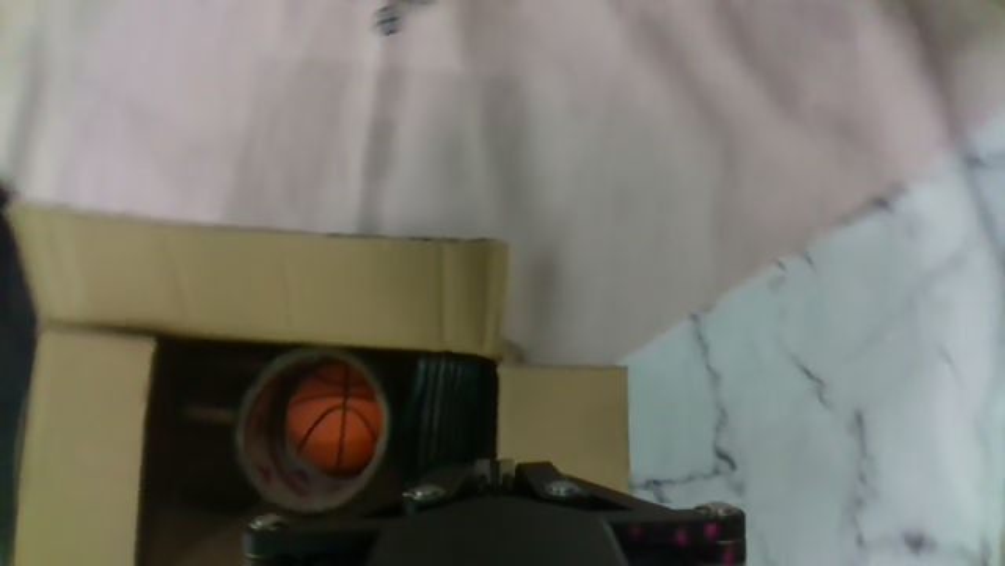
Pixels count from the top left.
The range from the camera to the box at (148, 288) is 29.5 cm.
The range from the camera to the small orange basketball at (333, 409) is 38.7 cm.
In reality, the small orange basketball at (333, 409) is 5.5 cm wide.
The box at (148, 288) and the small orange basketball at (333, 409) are 12.6 cm apart.
